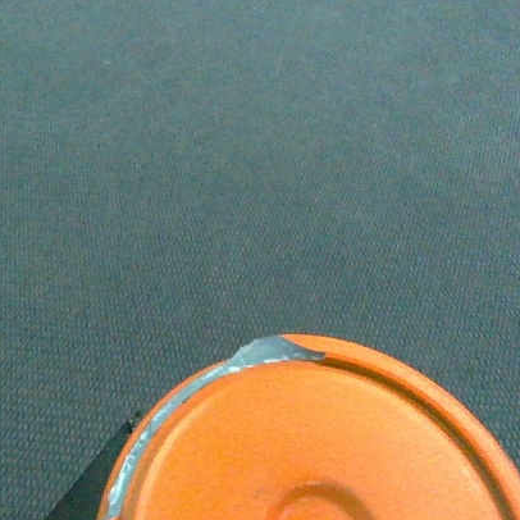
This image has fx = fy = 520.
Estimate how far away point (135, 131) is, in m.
0.208
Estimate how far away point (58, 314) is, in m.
0.157
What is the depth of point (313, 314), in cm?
15.8
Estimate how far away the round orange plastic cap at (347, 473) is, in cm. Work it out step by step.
Physical size ≈ 5.0 cm
Edges: (110, 473), (519, 473)
Apparent size = 519 - 110 = 409 px
Depth = focal length · physical size / apparent size = 520 · 5.0 / 409 = 6.4 cm
